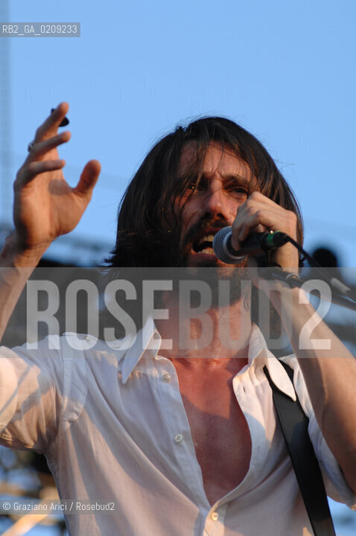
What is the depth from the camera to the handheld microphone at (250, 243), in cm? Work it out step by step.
Opposite edges: (212, 241), (276, 247)
Real span across the line of sight ≈ 8.5 cm
Apparent span = √((276 − 212)² + (247 − 241)²) = 64 px
Focal length ≈ 3770 px
Distance = focal length × real span / apparent span = 3770 × 8.5 / 64 = 500.7 cm
